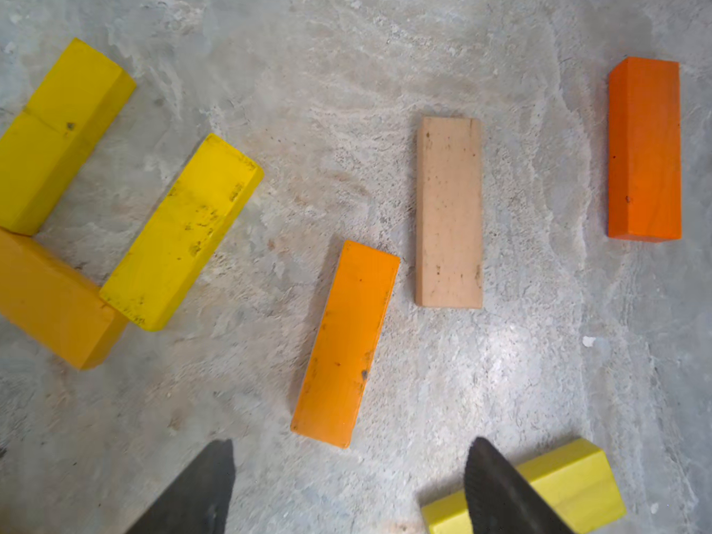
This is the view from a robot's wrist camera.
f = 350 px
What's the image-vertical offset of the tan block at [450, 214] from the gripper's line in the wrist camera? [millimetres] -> 25 up
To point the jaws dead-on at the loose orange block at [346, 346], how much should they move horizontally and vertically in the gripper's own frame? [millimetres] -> 2 to the left, then 23 down
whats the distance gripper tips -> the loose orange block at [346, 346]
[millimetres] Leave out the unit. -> 68
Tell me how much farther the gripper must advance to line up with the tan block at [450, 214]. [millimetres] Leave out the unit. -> 97
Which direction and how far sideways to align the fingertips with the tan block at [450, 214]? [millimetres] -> 48 to the right
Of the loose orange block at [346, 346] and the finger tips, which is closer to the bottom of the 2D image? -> the finger tips
